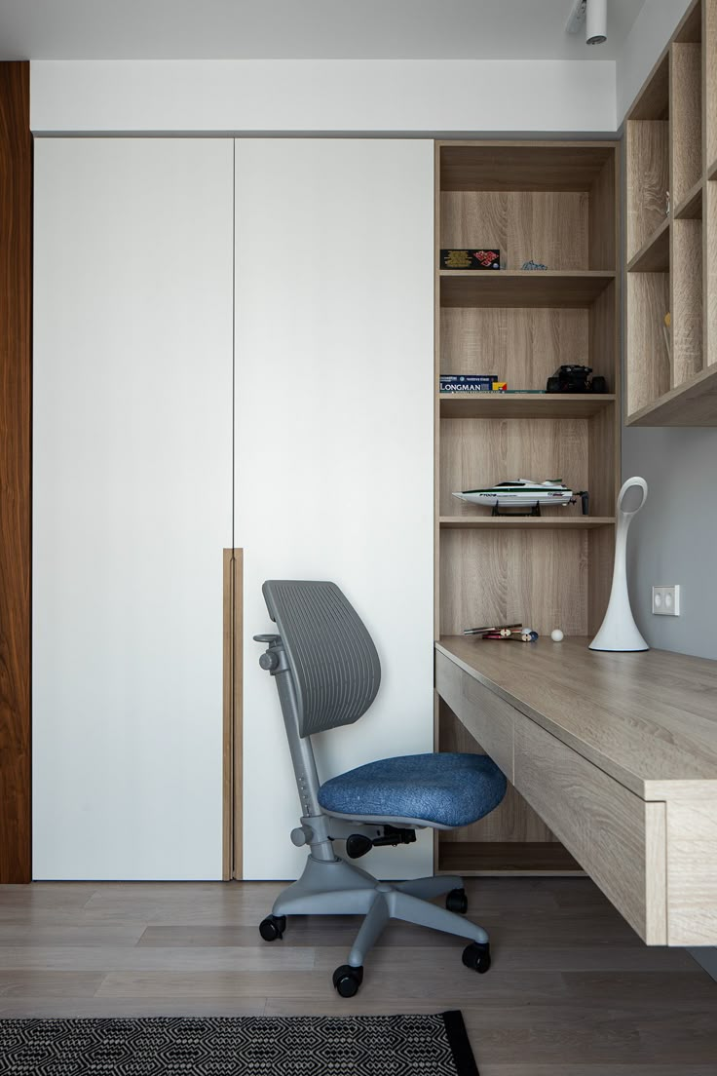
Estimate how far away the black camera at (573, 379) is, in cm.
279.5
